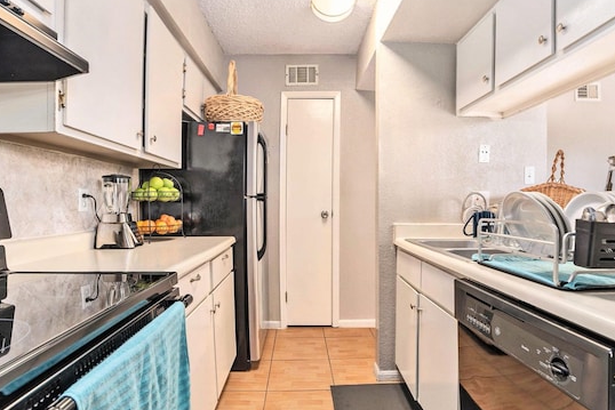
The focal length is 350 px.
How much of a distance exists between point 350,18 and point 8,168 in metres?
2.28

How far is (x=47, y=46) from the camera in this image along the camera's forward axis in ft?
2.95

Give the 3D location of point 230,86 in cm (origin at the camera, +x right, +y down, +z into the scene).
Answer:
(-55, -84, 252)

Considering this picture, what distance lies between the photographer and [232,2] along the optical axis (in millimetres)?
2387

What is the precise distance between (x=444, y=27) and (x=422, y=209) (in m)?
1.04

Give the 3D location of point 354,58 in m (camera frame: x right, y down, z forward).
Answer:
(0.42, -1.30, 3.18)

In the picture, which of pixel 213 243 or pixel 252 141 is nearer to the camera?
pixel 213 243

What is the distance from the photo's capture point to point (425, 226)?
215 centimetres

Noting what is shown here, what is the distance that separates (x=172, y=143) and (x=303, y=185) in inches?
55.0

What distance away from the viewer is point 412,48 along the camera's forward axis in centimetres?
221

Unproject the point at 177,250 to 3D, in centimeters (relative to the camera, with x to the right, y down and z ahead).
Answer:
(-60, 21, 162)

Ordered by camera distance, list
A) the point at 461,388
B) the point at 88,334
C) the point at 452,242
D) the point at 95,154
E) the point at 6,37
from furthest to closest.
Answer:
the point at 452,242, the point at 95,154, the point at 461,388, the point at 6,37, the point at 88,334

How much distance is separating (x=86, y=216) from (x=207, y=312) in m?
0.74

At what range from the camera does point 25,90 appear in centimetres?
110

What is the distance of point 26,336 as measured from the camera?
60 centimetres

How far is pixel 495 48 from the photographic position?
172 centimetres

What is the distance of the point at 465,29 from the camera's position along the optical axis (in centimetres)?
203

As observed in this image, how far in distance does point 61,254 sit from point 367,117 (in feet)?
8.31

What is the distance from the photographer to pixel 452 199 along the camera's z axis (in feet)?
7.17

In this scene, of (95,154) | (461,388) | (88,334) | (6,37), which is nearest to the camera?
(88,334)

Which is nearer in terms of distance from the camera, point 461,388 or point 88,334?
point 88,334

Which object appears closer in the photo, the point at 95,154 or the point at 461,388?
the point at 461,388

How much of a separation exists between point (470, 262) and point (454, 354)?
36 cm
